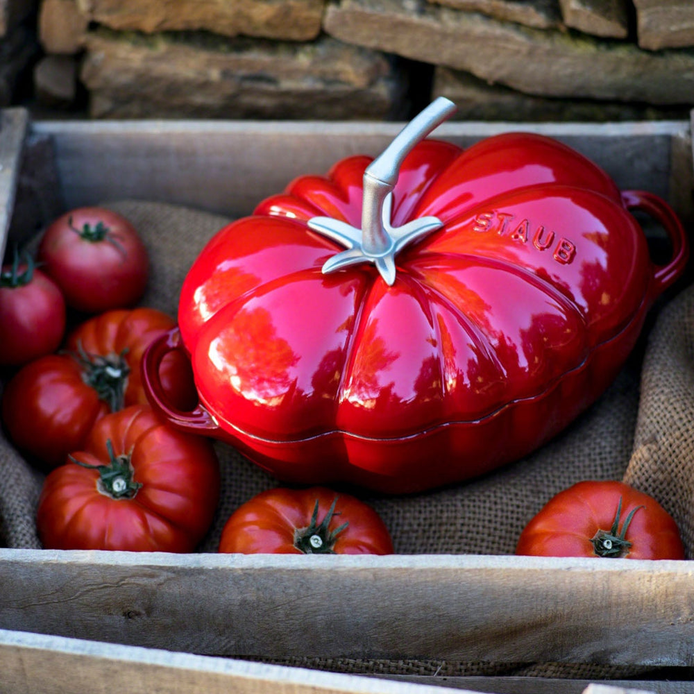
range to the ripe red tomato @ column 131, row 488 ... 29 in.
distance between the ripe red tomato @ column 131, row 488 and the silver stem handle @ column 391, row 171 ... 9 in.
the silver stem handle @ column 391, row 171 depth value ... 27 in.
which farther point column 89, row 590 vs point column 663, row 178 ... Point column 663, row 178.
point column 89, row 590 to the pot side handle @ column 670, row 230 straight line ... 16 in.
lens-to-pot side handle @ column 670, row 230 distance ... 32 in.
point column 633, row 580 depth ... 25 in.
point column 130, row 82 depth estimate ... 38 in.
